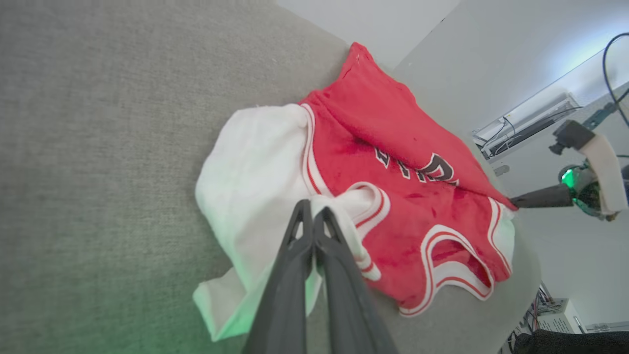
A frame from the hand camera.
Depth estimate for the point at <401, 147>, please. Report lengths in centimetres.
About 22.5 centimetres.
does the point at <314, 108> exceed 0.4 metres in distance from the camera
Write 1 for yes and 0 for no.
0
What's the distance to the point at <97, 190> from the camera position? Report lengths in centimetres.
About 9.9 centimetres.
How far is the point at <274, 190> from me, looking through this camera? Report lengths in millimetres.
About 130 millimetres.
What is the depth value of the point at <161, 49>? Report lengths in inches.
About 6.0 inches.
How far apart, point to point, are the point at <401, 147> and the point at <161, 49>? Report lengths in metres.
About 0.202 metres.
